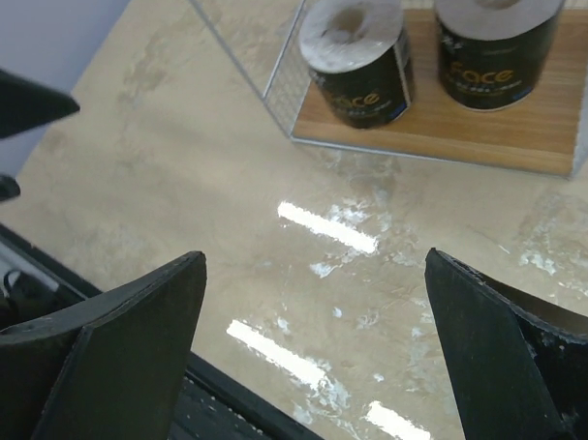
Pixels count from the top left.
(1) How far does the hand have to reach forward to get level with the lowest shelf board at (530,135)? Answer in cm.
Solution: About 20.9 cm, forward only.
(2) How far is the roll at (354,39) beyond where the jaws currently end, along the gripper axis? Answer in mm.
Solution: 249 mm forward.
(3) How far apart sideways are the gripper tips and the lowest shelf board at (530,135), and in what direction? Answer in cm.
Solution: About 20.6 cm to the right.
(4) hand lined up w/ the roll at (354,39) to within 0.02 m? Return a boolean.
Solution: false
